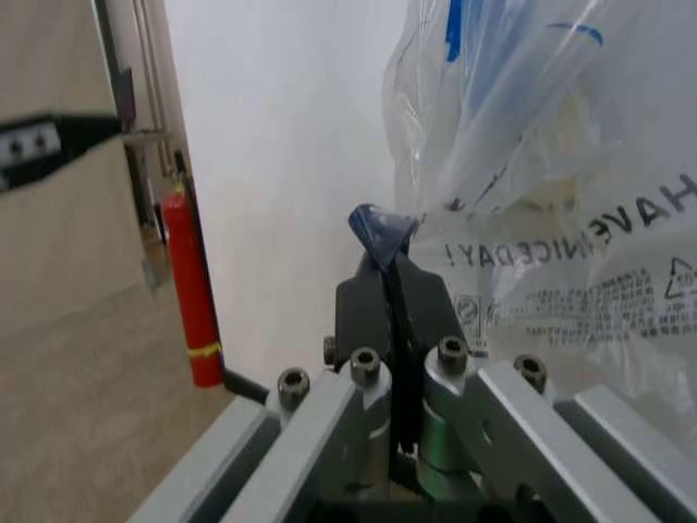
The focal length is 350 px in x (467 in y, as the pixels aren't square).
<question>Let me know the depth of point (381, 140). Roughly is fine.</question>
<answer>Looks like 0.54 m.</answer>
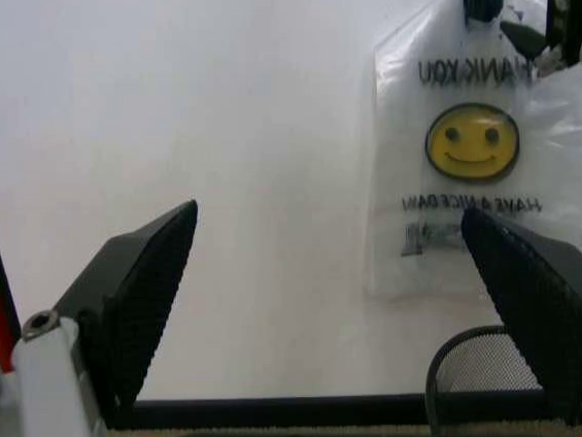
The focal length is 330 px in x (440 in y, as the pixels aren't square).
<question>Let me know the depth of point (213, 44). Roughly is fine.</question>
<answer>Looks like 0.49 m.</answer>
